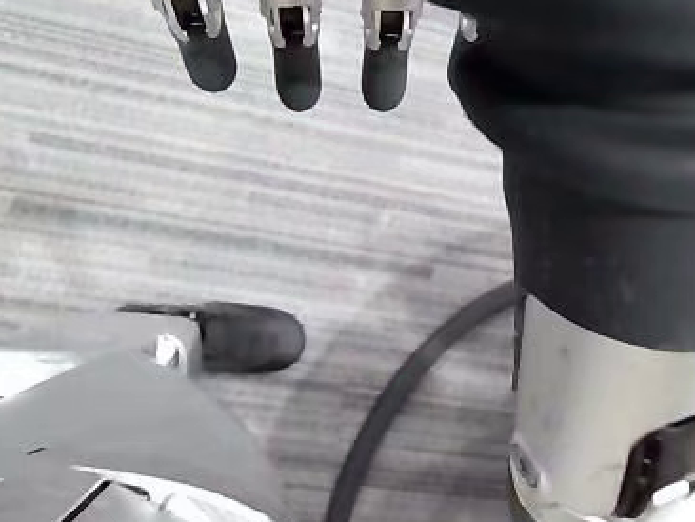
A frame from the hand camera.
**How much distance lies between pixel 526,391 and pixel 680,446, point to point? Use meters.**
0.021 meters

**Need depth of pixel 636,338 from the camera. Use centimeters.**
7.0 centimeters

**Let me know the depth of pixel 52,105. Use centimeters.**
54.9 centimeters

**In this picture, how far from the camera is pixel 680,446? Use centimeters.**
7.9 centimeters

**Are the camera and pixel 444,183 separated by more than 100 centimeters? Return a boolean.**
false

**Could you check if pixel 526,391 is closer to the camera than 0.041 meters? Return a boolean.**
false

